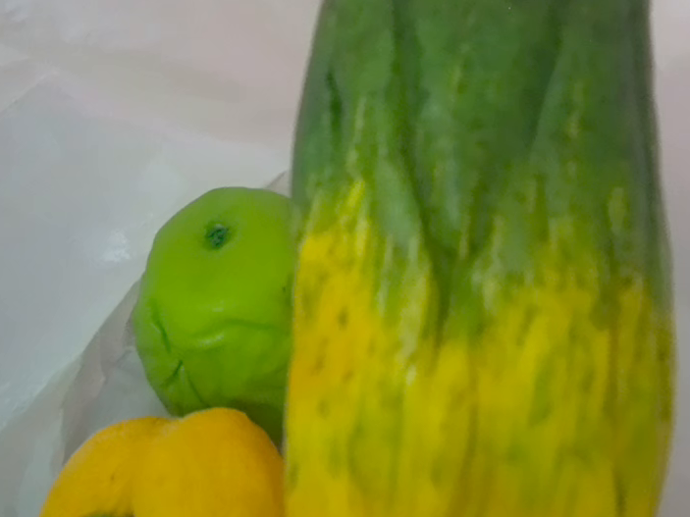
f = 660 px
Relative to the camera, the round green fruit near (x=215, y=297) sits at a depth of 22.6 centimeters.
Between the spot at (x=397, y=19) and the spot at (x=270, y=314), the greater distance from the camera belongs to the spot at (x=270, y=314).
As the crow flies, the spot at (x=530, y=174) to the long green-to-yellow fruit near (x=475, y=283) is 1.1 centimeters.
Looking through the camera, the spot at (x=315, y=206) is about 6.7 centimeters away.
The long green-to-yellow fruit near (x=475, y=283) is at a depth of 6.0 centimeters.
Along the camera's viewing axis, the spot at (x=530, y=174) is 6.0 centimeters out.
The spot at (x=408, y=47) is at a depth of 6.3 centimeters.
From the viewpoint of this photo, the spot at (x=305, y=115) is 7.0 centimeters away.
